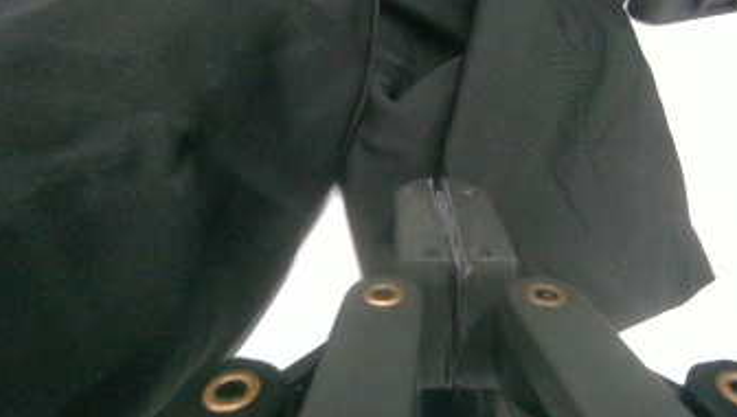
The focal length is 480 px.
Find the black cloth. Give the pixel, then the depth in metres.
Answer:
[145,148], 0.067 metres

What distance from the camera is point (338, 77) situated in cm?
10.3

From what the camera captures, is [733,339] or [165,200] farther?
[733,339]

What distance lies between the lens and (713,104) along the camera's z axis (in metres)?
0.203

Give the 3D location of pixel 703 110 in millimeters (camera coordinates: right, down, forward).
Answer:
(146, -43, 198)

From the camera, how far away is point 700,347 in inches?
6.11

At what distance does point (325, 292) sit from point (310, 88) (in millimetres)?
43

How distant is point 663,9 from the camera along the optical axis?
0.145 meters

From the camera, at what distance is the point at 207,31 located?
0.254ft

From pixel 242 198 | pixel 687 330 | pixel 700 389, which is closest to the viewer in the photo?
pixel 700 389

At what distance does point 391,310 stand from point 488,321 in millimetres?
21

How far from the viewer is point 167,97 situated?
0.070 metres

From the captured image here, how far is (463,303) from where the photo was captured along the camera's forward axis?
0.080 metres

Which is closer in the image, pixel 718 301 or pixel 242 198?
pixel 242 198

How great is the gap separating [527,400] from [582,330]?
0.013 metres

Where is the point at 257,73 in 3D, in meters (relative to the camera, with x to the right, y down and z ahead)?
(-0.020, -0.024, 0.085)

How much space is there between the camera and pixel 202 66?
0.247 ft

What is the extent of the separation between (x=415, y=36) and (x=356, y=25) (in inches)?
1.52
